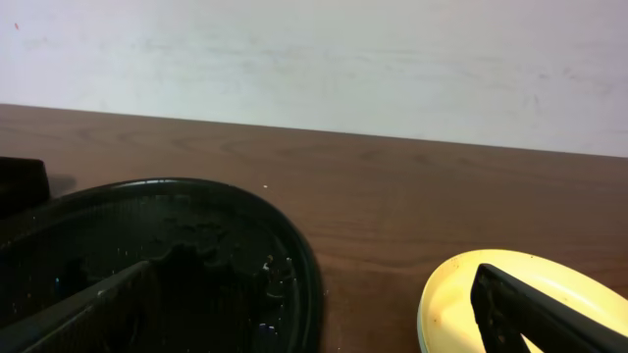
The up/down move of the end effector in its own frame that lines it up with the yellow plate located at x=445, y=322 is 14.8 centimeters down.
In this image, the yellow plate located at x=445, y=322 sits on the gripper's right.
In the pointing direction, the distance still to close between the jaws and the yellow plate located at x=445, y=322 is 11.7 centimeters.
